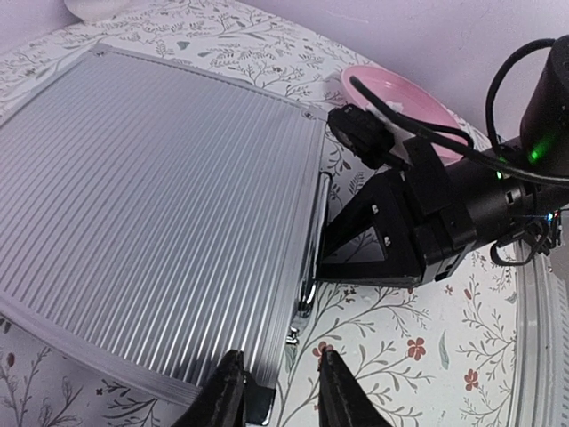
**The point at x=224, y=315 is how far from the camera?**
0.108 m

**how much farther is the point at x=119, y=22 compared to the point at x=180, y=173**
0.224 m

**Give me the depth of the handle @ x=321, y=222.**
0.151 m

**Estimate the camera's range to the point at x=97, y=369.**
0.081 m

